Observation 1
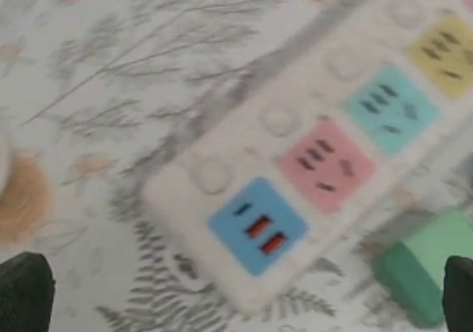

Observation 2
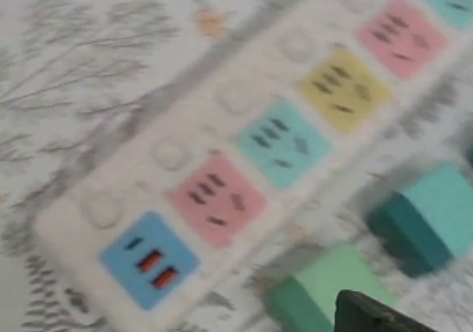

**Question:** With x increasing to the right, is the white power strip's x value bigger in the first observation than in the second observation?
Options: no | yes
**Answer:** yes

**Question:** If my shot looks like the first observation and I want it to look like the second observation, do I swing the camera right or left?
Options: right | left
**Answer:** right

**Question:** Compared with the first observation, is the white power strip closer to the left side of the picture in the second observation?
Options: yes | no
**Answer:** yes

